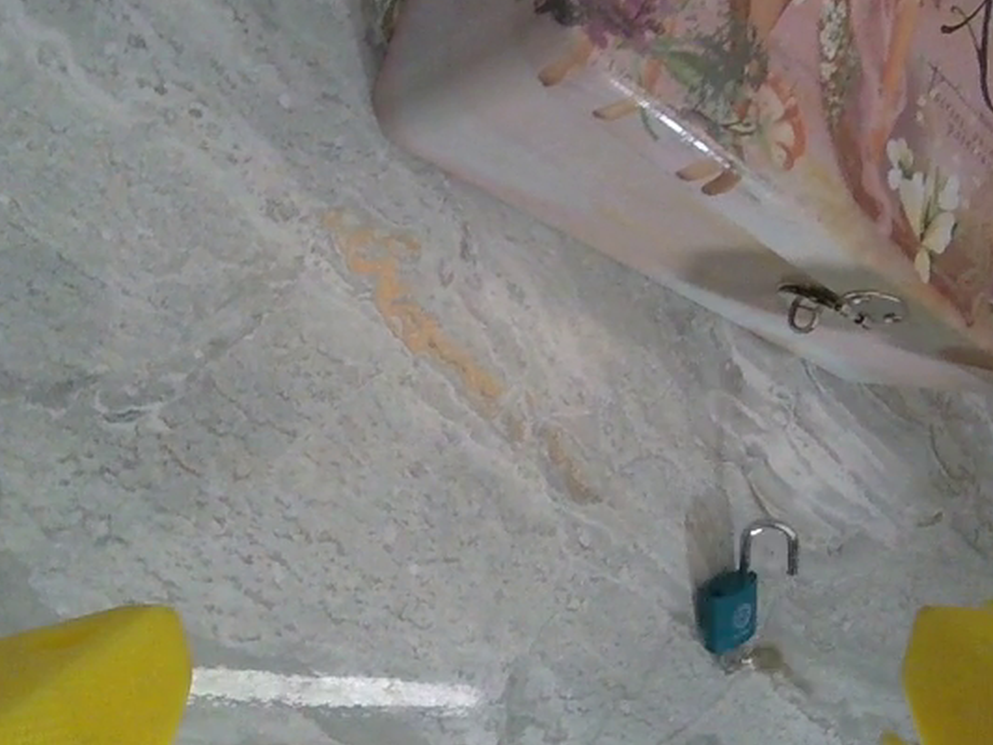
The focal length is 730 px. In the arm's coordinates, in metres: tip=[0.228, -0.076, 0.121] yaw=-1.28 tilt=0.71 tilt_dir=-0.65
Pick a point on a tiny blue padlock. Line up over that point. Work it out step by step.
Tiny blue padlock: at (725, 600)
Going straight down, the gripper lands at: (293, 493)
Gap right in the image ≈ 0.157 m
Gap up in the image ≈ -0.059 m
Image right, in the arm's axes = (cos(yaw), sin(yaw)) = (cos(-1.28), sin(-1.28)) = (0.287, -0.958)
Image up, in the arm's axes = (-sin(yaw), cos(yaw)) = (0.958, 0.287)
Move = gap right · image right + gap up · image up = 0.157 · (0.287, -0.958) + (-0.059) · (0.958, 0.287) = (-0.011, -0.167) m
New position = tip + move = (0.228, -0.076) + (-0.011, -0.167) = (0.217, -0.243) m
Length of the move = √((-0.011)² + (-0.167)²) = 0.167 m
Lined up already (within 0.02 m)? 0.167 ≥ 0.02, so no
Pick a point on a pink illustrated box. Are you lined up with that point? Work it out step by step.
Pink illustrated box: at (846, 131)
Going straight down, the gripper lands at: (293, 493)
Gap right in the image ≈ 0.098 m
Gap up in the image ≈ 0.086 m
Image right, in the arm's axes = (cos(yaw), sin(yaw)) = (cos(-1.28), sin(-1.28)) = (0.287, -0.958)
Image up, in the arm's axes = (-sin(yaw), cos(yaw)) = (0.958, 0.287)
Move = gap right · image right + gap up · image up = 0.098 · (0.287, -0.958) + 0.086 · (0.958, 0.287) = (0.111, -0.069) m
New position = tip + move = (0.228, -0.076) + (0.111, -0.069) = (0.339, -0.145) m
Length of the move = √(0.111² + (-0.069)²) = 0.131 m
Lined up (within 0.02 m)? 0.131 ≥ 0.02, so no
